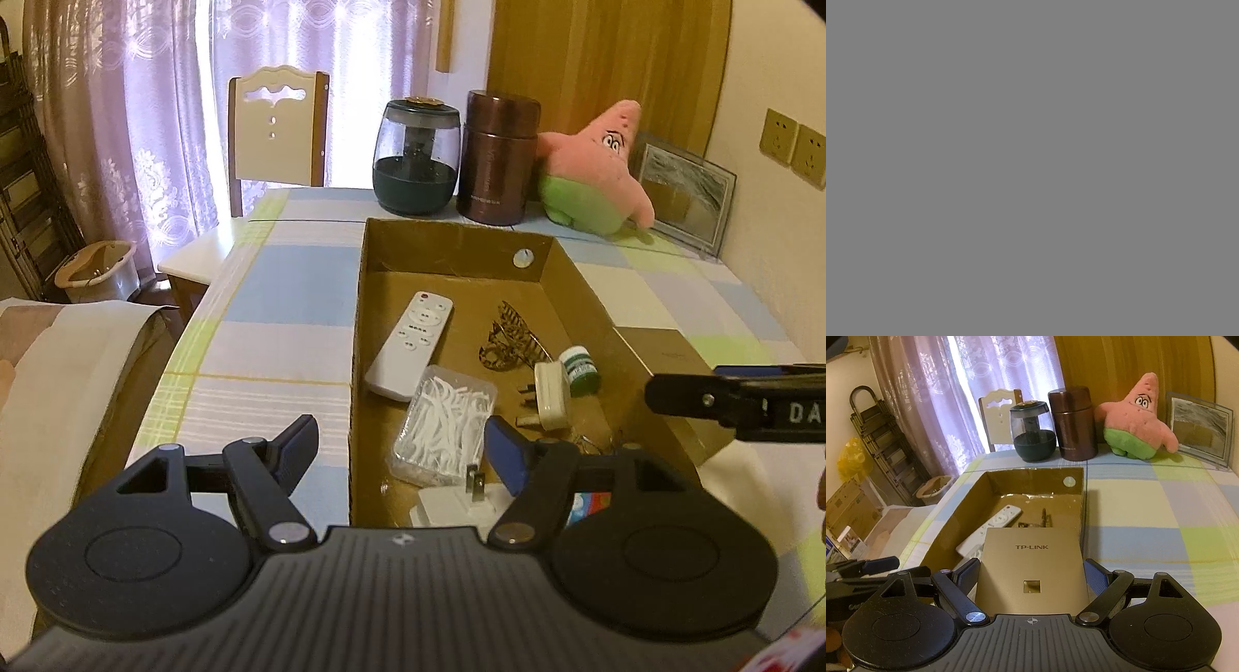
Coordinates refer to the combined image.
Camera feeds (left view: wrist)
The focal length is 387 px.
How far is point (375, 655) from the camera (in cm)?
3.5
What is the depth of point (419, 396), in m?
0.260
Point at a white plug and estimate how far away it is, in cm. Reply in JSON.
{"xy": [552, 395], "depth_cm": 25.3}
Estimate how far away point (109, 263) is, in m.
1.372
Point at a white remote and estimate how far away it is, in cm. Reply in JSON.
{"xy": [413, 340], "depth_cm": 31.6}
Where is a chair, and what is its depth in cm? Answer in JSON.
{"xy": [278, 129], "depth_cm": 104.4}
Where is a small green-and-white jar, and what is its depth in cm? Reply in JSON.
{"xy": [580, 370], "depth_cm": 29.2}
